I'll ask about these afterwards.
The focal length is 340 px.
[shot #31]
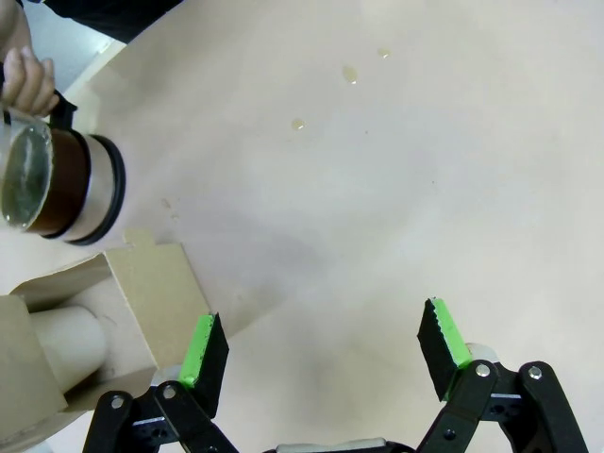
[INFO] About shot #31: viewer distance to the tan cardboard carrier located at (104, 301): 25.9 cm
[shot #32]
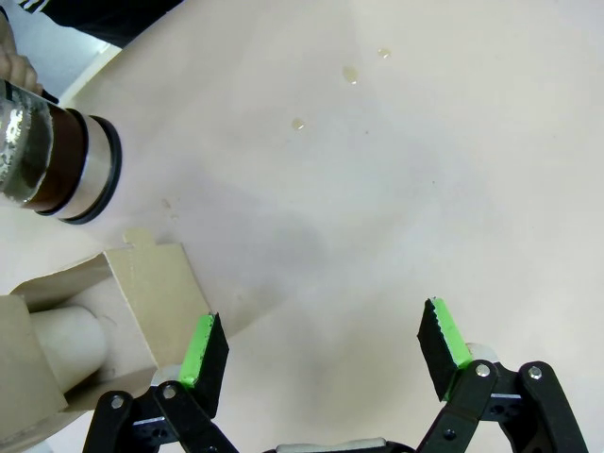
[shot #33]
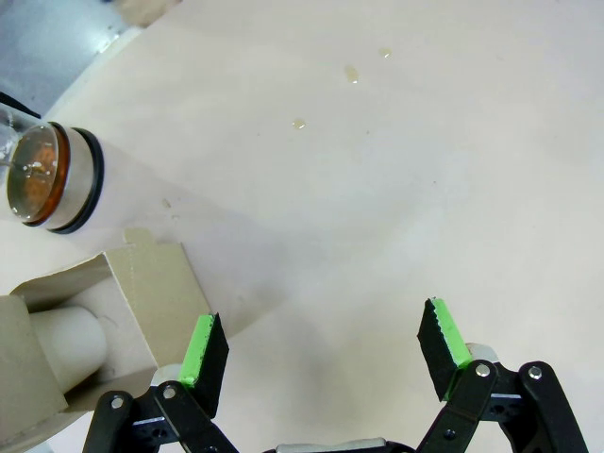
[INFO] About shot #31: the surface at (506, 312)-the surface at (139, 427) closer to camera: the surface at (139, 427)
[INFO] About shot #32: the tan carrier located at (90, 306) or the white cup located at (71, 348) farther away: the tan carrier
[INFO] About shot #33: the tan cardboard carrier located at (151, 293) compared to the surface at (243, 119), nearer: the tan cardboard carrier located at (151, 293)
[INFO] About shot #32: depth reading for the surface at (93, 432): 7.1 cm
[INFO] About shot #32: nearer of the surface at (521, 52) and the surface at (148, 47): the surface at (521, 52)
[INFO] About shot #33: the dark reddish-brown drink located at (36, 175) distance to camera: 20.1 cm
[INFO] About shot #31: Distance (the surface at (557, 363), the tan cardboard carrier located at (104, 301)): 38.2 cm
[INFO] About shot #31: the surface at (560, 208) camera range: 21.2 cm
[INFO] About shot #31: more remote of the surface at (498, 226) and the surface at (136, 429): the surface at (498, 226)
